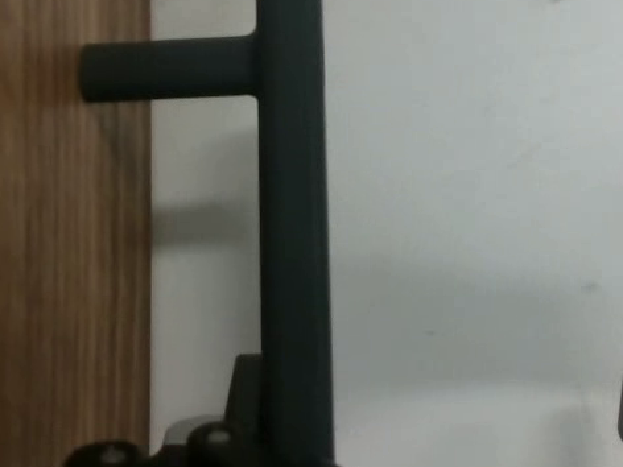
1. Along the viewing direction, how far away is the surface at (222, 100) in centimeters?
approximately 24.8 cm
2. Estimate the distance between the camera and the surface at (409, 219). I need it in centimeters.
approximately 23.6 cm
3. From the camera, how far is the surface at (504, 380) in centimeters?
approximately 22.7 cm
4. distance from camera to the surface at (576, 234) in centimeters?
approximately 23.0 cm
